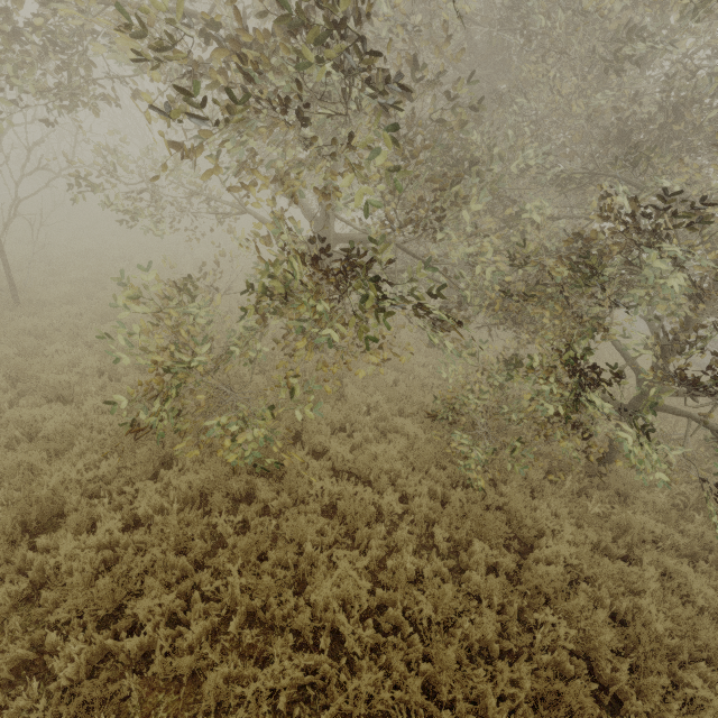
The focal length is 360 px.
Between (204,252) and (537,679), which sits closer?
(537,679)

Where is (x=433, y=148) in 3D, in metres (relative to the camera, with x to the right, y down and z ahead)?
(0.98, -2.76, 4.71)

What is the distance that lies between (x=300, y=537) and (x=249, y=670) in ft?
5.98

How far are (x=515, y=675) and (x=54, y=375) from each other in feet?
30.7

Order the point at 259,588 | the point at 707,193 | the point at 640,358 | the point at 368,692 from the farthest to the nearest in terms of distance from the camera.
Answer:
the point at 640,358 > the point at 707,193 > the point at 259,588 > the point at 368,692

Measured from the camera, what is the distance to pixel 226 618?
15.4 ft

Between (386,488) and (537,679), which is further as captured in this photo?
(386,488)

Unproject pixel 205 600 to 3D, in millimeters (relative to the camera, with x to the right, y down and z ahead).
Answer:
(-2071, 3270, 4855)

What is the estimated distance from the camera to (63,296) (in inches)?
418

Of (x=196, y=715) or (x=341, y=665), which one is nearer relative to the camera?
(x=196, y=715)

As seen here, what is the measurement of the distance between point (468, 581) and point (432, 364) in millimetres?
6248

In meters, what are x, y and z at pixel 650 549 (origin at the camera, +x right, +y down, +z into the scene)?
(5.01, 3.27, 6.17)

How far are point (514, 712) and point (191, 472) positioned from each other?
5553 mm

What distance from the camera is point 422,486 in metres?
6.57

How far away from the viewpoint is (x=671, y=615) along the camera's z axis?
5.17m

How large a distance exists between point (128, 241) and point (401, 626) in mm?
18258

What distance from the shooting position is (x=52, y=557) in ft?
15.8

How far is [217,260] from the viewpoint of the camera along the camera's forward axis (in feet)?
26.2

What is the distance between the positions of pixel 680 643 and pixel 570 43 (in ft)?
31.4

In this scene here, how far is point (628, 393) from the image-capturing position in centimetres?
995

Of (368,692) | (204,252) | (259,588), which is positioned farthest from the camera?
(204,252)

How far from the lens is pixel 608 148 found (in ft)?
21.5

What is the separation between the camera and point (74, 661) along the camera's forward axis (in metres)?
4.06
